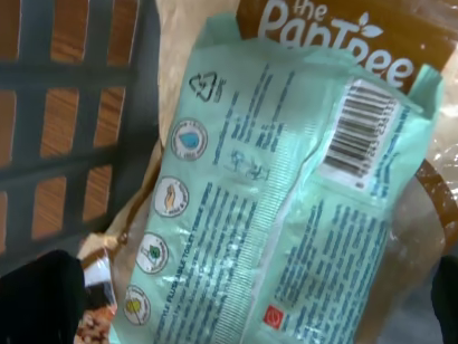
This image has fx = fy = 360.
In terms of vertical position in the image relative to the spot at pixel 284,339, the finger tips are further up.
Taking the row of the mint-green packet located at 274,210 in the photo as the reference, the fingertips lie below it.
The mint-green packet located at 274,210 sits 19 mm from the gripper's fingertips.
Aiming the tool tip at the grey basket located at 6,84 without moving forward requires 74 mm left and 40 mm up.
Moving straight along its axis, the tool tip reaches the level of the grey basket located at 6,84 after 36 mm.
